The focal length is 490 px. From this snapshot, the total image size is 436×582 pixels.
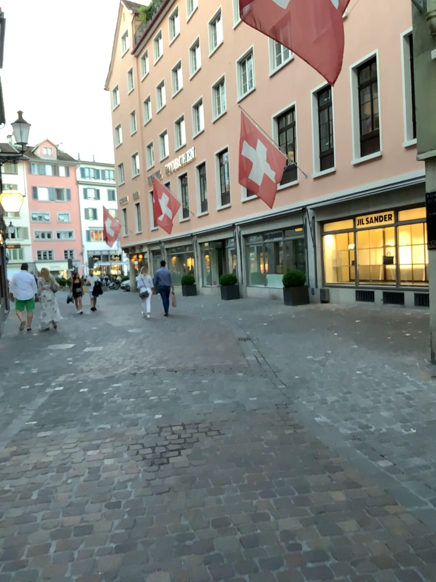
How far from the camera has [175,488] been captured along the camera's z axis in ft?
9.53

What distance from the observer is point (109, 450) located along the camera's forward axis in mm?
3590

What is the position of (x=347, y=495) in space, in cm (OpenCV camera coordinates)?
(73, 118, 274)

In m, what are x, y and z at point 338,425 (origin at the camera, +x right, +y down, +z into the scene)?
(0.98, 1.14, 3.94)

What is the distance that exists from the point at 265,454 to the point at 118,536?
4.18ft

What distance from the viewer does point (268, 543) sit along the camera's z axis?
90.2 inches

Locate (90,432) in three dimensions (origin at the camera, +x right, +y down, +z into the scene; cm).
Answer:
(-104, 121, 402)

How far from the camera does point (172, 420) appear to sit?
4.23 m

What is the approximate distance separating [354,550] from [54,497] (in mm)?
1723

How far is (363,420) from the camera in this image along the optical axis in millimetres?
4016

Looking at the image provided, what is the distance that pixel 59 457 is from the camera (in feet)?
11.5

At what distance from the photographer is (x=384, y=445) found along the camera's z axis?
3467 millimetres

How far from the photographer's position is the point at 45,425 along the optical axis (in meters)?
4.28

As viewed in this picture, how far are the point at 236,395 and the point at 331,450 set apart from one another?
1.63 meters

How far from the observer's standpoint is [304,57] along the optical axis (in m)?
4.75
